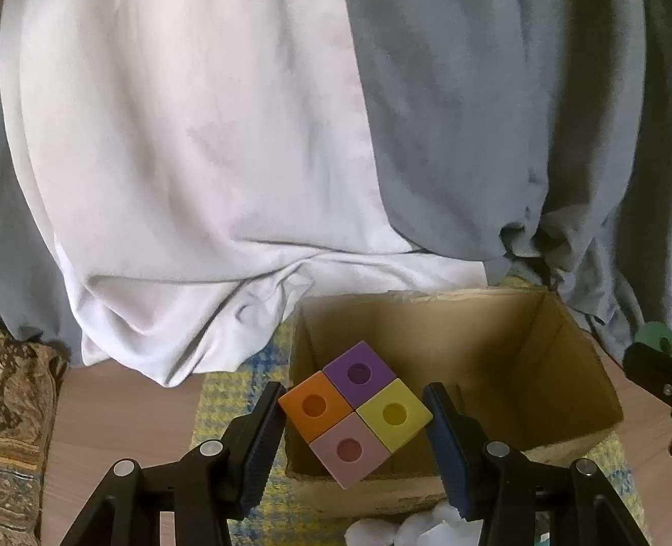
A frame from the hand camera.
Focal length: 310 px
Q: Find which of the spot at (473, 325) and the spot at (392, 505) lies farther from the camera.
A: That's the spot at (473, 325).
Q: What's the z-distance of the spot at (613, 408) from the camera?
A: 143 millimeters from the camera.
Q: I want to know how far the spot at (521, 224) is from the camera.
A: That's 369 millimeters.
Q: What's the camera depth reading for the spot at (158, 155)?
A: 267 millimeters from the camera.
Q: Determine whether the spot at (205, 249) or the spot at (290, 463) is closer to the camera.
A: Closer: the spot at (290, 463)
